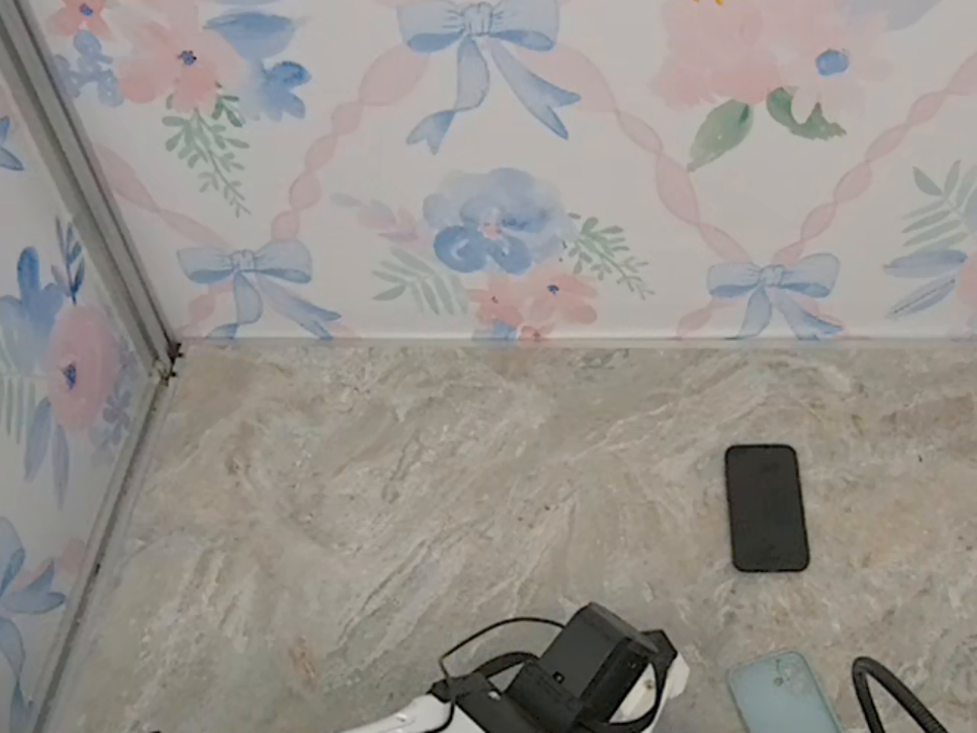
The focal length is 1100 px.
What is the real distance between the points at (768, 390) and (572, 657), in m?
0.570
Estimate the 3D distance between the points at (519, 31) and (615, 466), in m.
0.426
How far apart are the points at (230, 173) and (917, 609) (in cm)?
79.2
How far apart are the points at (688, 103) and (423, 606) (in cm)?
53.6
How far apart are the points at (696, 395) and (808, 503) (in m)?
0.180
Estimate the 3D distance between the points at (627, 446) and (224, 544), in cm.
41.1
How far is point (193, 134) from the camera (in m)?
1.063
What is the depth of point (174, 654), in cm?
99.5
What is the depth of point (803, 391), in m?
1.203
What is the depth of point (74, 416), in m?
1.105
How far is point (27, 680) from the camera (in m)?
1.010
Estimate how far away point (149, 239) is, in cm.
115.5
